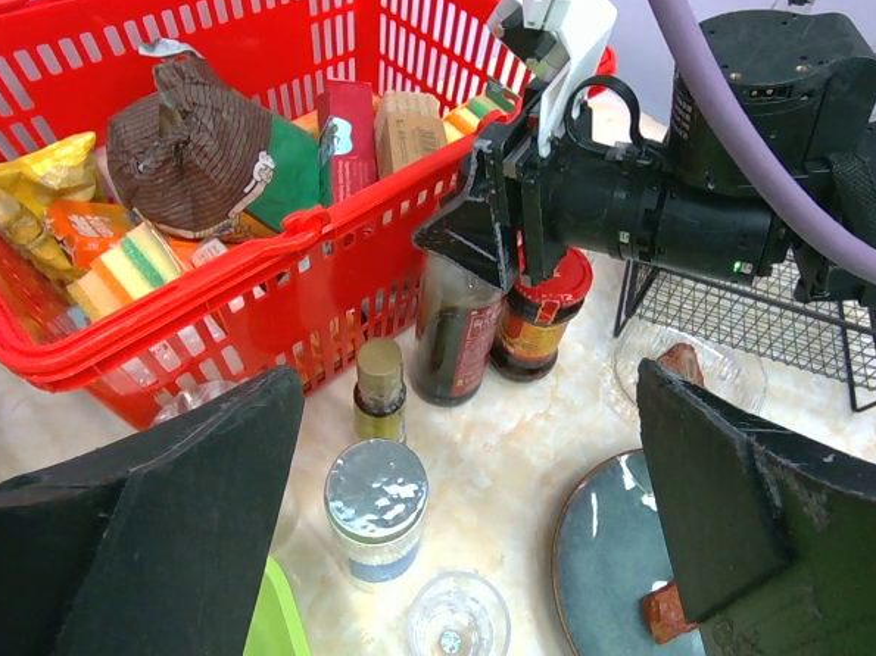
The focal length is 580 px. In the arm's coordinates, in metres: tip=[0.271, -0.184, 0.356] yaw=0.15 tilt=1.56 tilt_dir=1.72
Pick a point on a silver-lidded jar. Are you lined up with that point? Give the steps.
Silver-lidded jar: at (377, 483)
Going straight down, the gripper lands at: (426, 628)
Gap right in the image ≈ -0.034 m
Gap up in the image ≈ 0.046 m
Image right, in the arm's axes = (cos(yaw), sin(yaw)) = (cos(0.15), sin(0.15)) = (0.989, 0.149)
Image up, in the arm's axes = (-sin(yaw), cos(yaw)) = (-0.149, 0.989)
Move = gap right × image right + gap up × image up = -0.034 × (0.989, 0.149) + 0.046 × (-0.149, 0.989) = (-0.040, 0.040) m
Target = tip + move = (0.271, -0.184) + (-0.040, 0.040) = (0.231, -0.144) m
Distance to move = √((-0.040)² + 0.040²) = 0.057 m
Lined up (within 0.02 m)? 0.057 ≥ 0.02, so no
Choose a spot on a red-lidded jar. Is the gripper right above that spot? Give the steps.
Red-lidded jar: at (538, 314)
Going straight down, the gripper lands at: (426, 628)
Gap right in the image ≈ 0.074 m
Gap up in the image ≈ 0.199 m
Image right, in the arm's axes = (cos(yaw), sin(yaw)) = (cos(0.15), sin(0.15)) = (0.989, 0.149)
Image up, in the arm's axes = (-sin(yaw), cos(yaw)) = (-0.149, 0.989)
Move = gap right × image right + gap up × image up = 0.074 × (0.989, 0.149) + 0.199 × (-0.149, 0.989) = (0.044, 0.208) m
Target = tip + move = (0.271, -0.184) + (0.044, 0.208) = (0.315, 0.024) m
Distance to move = √(0.044² + 0.208²) = 0.213 m
Lined up (within 0.02 m)? 0.213 ≥ 0.02, so no
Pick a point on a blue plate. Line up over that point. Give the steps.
Blue plate: at (610, 553)
Going straight down, the gripper lands at: (426, 628)
Gap right in the image ≈ 0.140 m
Gap up in the image ≈ 0.054 m
Image right, in the arm's axes = (cos(yaw), sin(yaw)) = (cos(0.15), sin(0.15)) = (0.989, 0.149)
Image up, in the arm's axes = (-sin(yaw), cos(yaw)) = (-0.149, 0.989)
Move = gap right × image right + gap up × image up = 0.140 × (0.989, 0.149) + 0.054 × (-0.149, 0.989) = (0.130, 0.074) m
Target = tip + move = (0.271, -0.184) + (0.130, 0.074) = (0.401, -0.110) m
Distance to move = √(0.130² + 0.074²) = 0.150 m
Lined up before moving (within 0.02 m)? 0.150 ≥ 0.02, so no
